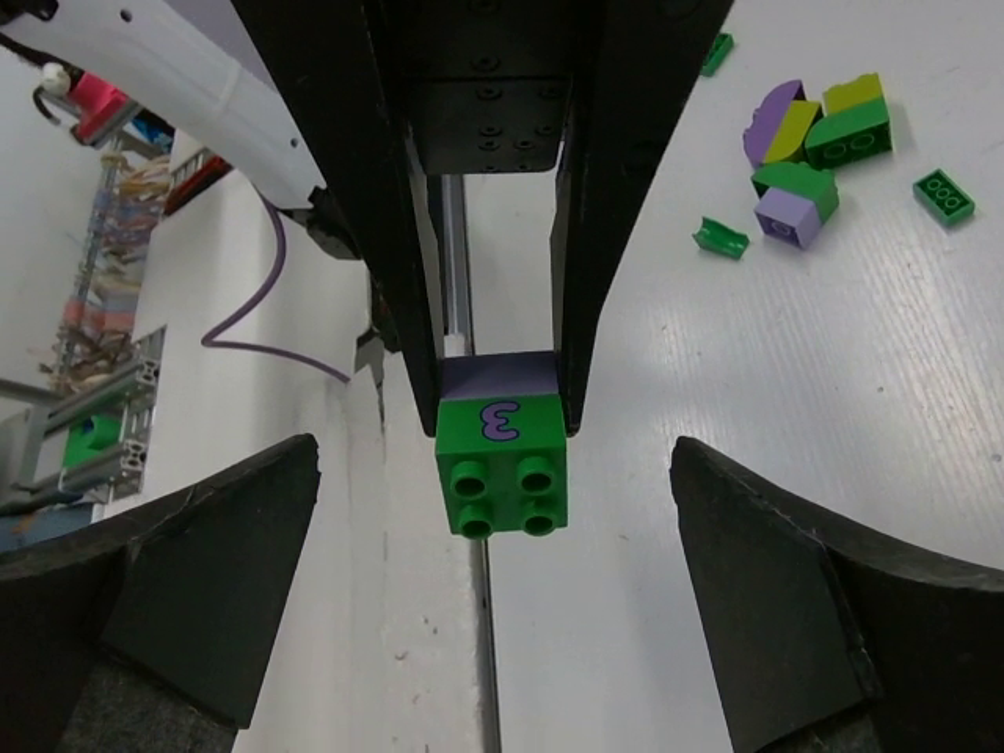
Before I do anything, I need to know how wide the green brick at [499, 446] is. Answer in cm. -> 3.1cm.
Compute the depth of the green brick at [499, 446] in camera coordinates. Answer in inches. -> 5.7in.
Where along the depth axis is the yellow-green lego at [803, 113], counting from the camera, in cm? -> 39.6cm.
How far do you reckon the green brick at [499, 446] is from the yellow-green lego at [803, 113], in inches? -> 14.4in.
